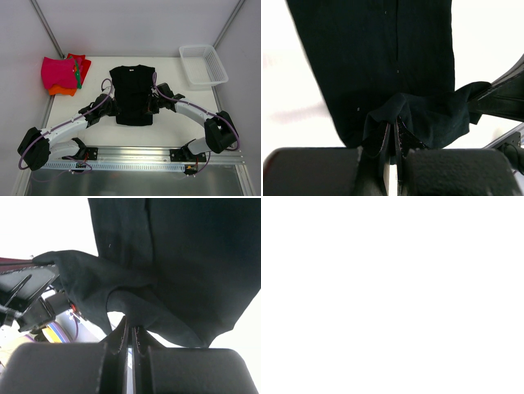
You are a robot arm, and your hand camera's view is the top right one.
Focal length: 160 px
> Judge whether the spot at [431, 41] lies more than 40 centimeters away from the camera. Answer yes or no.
no
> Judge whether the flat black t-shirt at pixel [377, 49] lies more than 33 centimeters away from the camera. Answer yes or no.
no
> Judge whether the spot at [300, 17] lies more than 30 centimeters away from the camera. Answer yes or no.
no
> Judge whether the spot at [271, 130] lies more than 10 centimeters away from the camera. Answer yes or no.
yes
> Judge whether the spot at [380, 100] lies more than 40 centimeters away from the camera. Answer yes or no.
no
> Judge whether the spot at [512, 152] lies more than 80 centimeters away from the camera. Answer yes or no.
no
